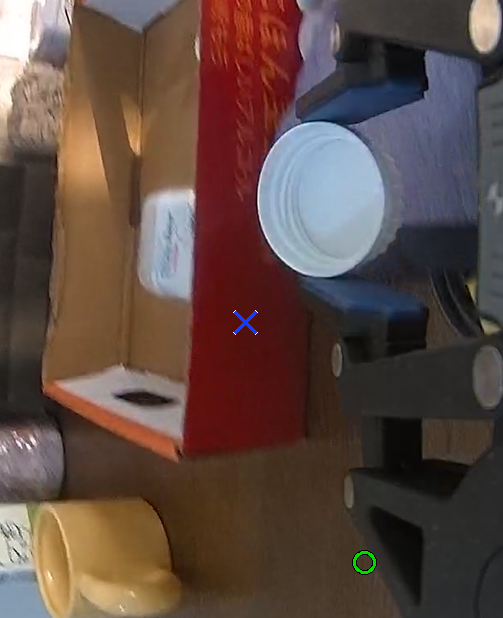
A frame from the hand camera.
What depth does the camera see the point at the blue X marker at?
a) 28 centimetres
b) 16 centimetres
a
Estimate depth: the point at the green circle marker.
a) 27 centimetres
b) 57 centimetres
a
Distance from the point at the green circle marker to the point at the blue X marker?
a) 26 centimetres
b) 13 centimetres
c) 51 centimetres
b
